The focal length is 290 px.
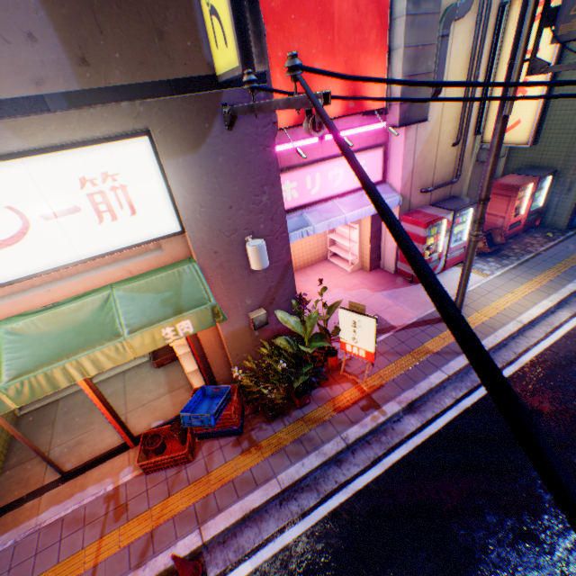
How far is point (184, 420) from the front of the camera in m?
5.08

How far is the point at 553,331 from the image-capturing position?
23.5 ft

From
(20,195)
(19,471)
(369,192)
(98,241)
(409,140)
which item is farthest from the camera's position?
(409,140)

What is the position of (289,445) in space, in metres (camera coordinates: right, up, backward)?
(0.03, -2.98, -5.47)

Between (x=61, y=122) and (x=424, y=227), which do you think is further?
(x=424, y=227)

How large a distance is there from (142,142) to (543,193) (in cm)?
1341

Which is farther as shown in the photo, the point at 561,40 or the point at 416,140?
the point at 416,140

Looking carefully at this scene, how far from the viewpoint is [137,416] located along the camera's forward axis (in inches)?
255

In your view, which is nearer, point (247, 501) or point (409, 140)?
point (247, 501)

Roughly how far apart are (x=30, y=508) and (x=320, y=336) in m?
6.11

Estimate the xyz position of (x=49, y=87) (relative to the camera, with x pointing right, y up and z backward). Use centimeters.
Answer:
(-241, 202, -290)

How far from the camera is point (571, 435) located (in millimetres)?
5160

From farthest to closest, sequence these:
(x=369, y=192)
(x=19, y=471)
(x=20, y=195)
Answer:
1. (x=19, y=471)
2. (x=20, y=195)
3. (x=369, y=192)

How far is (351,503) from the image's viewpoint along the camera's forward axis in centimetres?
475

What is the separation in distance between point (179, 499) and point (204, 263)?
4078 millimetres

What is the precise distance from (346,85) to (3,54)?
5497 mm

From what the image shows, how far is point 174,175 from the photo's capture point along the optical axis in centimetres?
378

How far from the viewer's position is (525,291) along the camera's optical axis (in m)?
8.22

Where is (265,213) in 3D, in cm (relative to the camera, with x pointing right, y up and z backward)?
(-35, 119, -463)

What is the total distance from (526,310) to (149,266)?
9.03m

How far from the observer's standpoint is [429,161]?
8.40 meters

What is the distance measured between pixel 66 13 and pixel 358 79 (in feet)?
9.51

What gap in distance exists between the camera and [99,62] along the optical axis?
3000 mm
